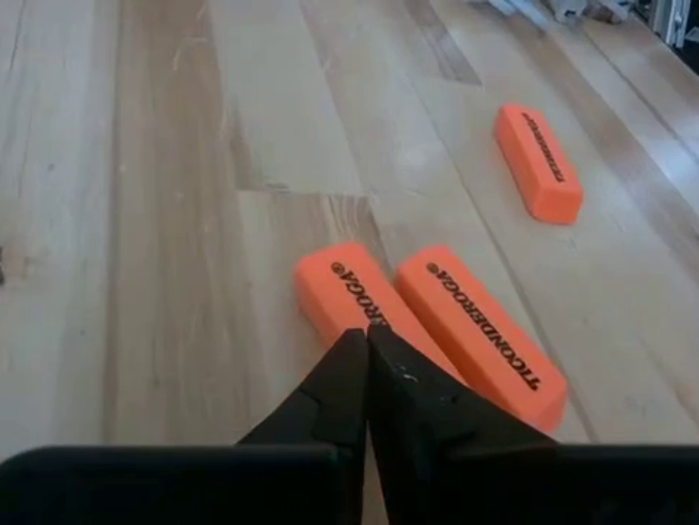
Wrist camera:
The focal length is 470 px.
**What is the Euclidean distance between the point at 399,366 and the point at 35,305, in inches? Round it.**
About 3 inches.

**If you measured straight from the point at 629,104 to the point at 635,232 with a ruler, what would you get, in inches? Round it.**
My estimate is 5 inches.

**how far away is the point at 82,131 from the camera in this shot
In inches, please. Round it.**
Somewhere near 5 inches.

